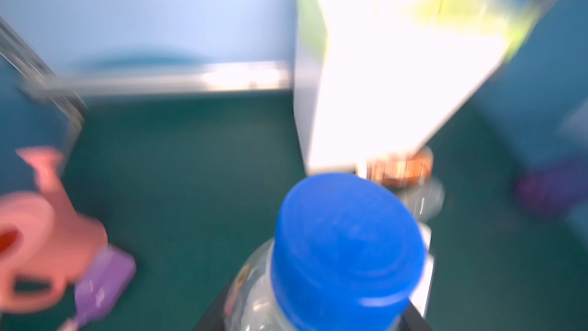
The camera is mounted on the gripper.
the pink watering can offset left or right of the jaws: 344 millimeters to the left
the pink watering can along-axis offset from the jaw tips: 157 millimeters
